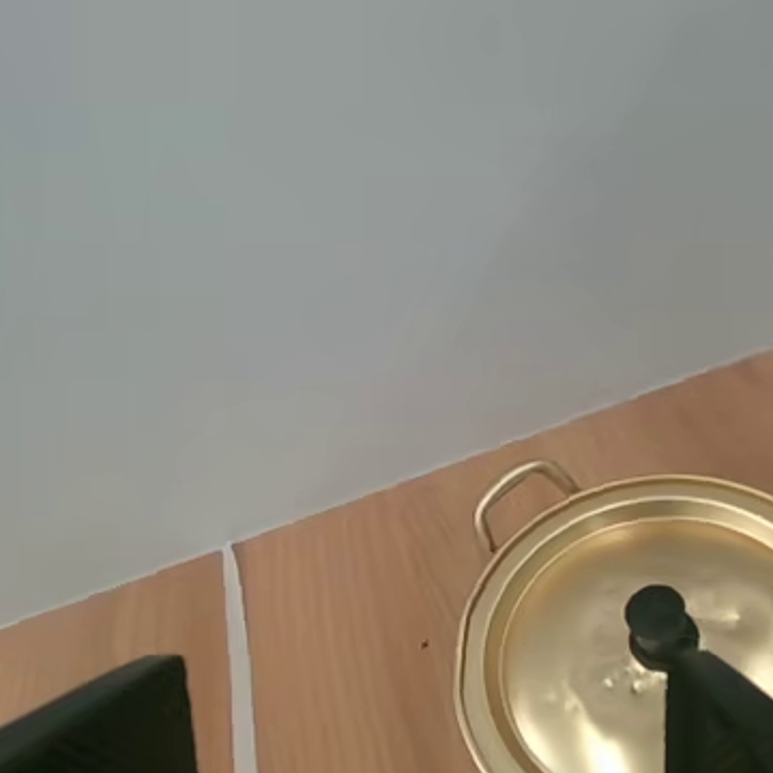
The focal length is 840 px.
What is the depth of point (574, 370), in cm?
49.2
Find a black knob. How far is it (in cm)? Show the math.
Position in the image: (660, 613)
Edges: (629, 642), (688, 613)
Apparent size = √((688 − 629)² + (642 − 613)²) = 66 px
Physical size ≈ 2.5 cm
Depth = focal length × physical size ÷ apparent size = 840 × 2.5 ÷ 66 = 31.8 cm
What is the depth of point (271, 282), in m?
0.399
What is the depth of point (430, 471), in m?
0.523
